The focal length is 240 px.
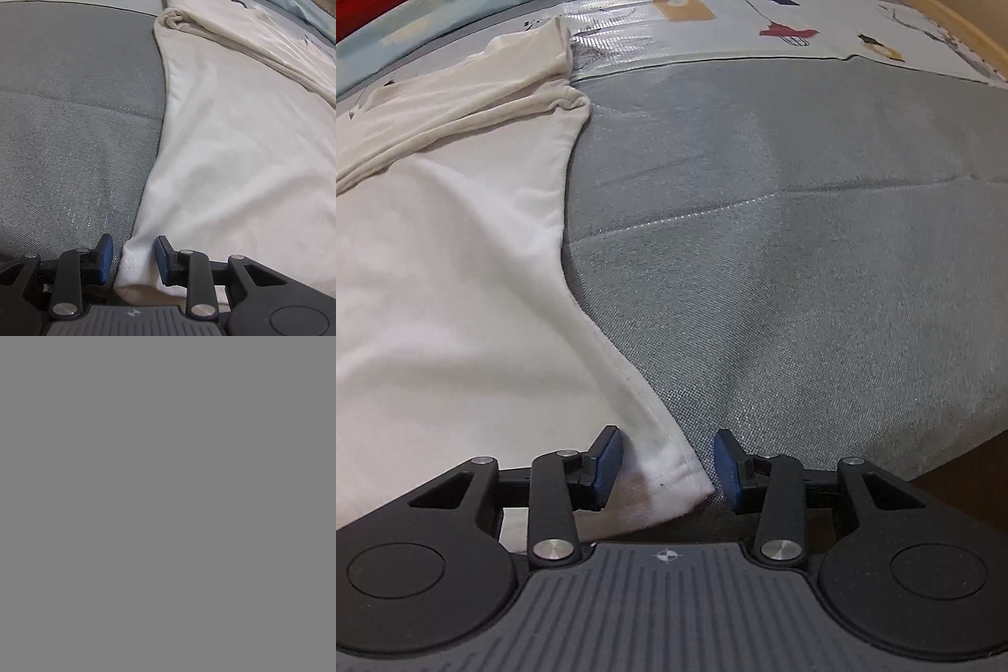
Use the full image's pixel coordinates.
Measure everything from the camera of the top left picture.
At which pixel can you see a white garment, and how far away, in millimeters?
(252,162), 232 millimeters

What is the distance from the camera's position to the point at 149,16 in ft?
0.99

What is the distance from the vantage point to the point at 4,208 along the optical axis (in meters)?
0.15

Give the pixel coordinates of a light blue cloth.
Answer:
(332, 19)

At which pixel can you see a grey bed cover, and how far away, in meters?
[31,114], 0.187 meters

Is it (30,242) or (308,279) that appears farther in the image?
(308,279)

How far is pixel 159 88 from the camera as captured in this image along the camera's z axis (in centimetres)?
24.2

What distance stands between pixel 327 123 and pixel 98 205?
367mm

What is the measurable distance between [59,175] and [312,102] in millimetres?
386

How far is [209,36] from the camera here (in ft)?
1.00

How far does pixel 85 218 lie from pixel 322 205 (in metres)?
0.27

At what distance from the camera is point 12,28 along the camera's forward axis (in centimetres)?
22.5

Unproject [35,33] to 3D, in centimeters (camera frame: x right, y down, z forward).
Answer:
(-15.9, -17.6, 23.0)

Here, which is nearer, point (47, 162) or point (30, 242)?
point (30, 242)

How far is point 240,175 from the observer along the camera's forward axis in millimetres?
218

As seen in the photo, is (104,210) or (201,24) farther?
(201,24)

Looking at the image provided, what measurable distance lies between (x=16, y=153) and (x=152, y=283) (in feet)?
0.50

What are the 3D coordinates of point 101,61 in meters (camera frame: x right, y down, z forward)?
(-0.070, -0.121, 0.236)

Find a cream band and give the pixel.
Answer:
(268, 45)

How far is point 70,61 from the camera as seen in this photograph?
0.23m

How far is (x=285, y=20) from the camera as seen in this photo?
507 millimetres
